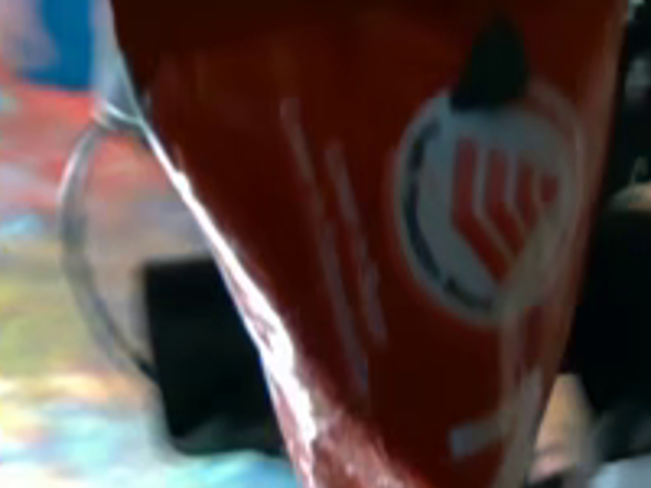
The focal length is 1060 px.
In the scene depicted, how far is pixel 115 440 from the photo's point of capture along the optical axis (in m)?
1.472

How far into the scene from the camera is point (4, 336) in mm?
1257

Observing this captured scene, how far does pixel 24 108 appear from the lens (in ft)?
3.290

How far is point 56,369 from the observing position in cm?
132.2

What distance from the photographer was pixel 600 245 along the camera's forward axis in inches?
14.26

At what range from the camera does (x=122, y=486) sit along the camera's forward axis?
1573mm
